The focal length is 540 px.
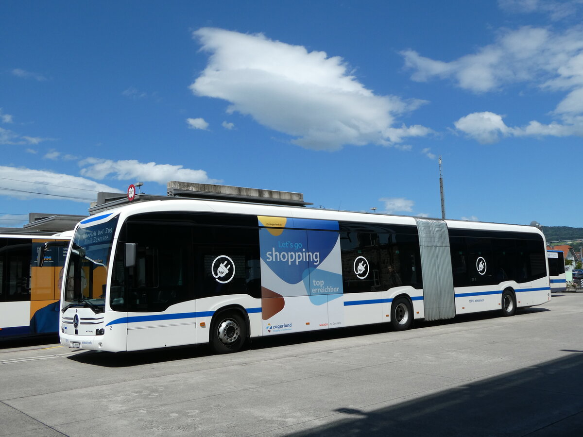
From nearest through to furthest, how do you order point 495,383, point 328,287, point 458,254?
point 495,383 → point 328,287 → point 458,254

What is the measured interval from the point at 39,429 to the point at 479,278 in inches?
610

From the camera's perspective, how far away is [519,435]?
553cm

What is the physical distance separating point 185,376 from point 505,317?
13.8 m

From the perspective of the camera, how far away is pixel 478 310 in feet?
60.2

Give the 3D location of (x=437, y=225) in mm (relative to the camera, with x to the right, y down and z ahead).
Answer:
(4733, 213, 17641)

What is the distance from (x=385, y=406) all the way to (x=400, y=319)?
30.6 feet

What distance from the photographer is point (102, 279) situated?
1047cm

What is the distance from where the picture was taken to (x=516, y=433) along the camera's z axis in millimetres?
5590

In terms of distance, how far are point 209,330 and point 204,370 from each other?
1.74 meters

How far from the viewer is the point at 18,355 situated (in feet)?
42.2

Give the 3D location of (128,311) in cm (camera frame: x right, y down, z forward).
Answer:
(-311, 177, 1030)

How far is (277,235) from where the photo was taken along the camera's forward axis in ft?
43.1

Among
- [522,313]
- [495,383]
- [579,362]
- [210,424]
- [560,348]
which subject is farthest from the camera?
[522,313]

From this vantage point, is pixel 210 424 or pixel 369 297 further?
pixel 369 297

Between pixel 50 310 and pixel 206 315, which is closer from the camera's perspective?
pixel 206 315

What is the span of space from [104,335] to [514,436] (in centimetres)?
747

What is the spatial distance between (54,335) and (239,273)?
743 centimetres

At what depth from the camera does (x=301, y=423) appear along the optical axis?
6.07 m

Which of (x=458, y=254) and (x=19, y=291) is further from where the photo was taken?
(x=458, y=254)

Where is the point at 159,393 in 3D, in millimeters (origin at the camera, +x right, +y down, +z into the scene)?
(-1931, 2548, 7910)

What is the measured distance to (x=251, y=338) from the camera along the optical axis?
12.2m

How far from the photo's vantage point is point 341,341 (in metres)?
13.9
